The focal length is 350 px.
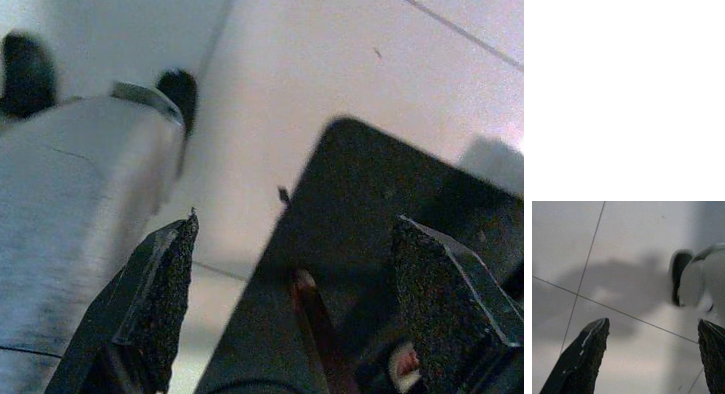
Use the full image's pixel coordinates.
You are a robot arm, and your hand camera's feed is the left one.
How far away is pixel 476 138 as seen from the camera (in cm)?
61.9

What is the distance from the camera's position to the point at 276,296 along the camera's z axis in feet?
2.460

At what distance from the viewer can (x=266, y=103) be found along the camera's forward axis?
1.920ft

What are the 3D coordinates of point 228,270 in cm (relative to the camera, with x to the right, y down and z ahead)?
(-6.3, 13.7, 66.9)

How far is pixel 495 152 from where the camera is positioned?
630 millimetres

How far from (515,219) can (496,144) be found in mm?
161

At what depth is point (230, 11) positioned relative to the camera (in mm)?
544

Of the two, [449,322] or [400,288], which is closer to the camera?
[449,322]

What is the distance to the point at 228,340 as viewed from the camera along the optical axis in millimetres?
801

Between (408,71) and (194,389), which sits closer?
(408,71)

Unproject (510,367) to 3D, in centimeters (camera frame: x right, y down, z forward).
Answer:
(4.7, 3.2, 6.7)

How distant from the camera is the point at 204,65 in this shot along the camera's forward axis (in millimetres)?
562

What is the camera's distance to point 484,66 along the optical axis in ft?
1.931

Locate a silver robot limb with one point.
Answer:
(62, 211)

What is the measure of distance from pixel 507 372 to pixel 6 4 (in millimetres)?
689

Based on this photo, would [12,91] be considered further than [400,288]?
Yes

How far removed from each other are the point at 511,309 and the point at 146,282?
0.243 feet

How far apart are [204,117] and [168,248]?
1.717 ft
